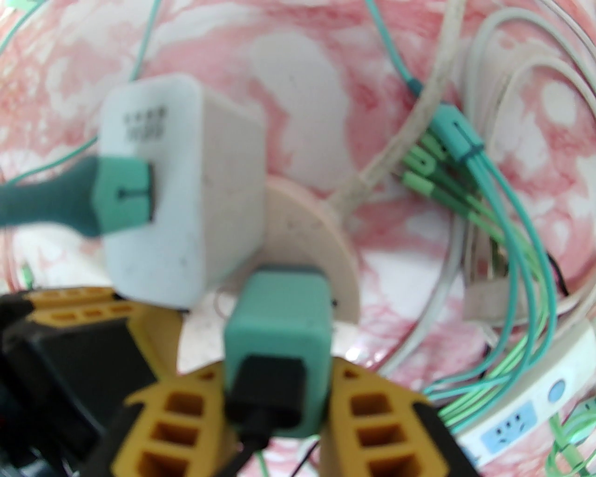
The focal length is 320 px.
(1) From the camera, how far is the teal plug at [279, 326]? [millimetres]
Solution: approx. 66 millimetres
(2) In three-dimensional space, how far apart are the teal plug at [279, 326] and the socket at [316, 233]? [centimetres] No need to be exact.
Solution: approx. 4 centimetres
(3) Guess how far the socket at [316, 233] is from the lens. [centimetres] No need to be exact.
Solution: approx. 10 centimetres
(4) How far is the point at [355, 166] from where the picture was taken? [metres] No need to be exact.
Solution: approx. 0.13 metres
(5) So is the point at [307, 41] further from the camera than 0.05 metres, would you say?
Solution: yes
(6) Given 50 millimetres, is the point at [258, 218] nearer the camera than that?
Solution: no
